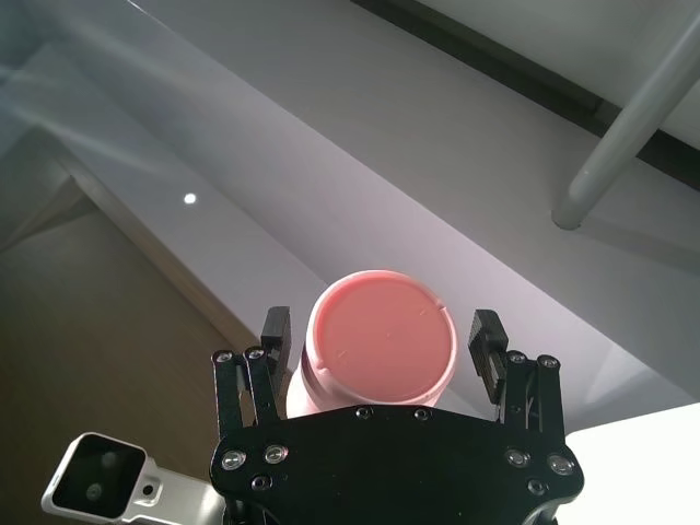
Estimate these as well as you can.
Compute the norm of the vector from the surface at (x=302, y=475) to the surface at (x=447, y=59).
95.9 cm

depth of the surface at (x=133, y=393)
120.9 cm

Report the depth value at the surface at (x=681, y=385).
53.8 cm

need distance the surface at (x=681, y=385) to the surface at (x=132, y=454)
61.6 cm

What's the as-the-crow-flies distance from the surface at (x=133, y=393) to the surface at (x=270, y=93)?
91.4 cm

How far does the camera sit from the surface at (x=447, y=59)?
90.1 cm

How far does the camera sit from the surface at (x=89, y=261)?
141.3 cm

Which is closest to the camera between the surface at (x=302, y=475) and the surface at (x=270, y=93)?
The surface at (x=302, y=475)

